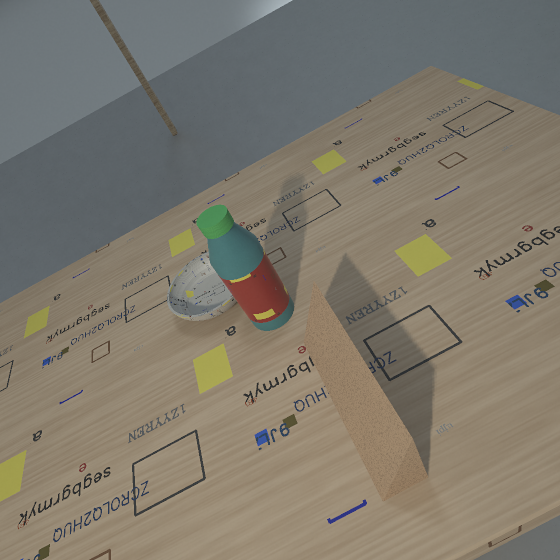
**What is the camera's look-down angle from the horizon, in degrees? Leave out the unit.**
42

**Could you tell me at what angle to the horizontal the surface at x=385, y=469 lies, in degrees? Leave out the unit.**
62

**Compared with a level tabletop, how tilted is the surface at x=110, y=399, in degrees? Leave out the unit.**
0

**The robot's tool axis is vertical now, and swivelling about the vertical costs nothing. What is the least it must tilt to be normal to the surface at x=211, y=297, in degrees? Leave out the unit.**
0

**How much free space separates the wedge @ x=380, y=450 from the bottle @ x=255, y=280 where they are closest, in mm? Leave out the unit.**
35

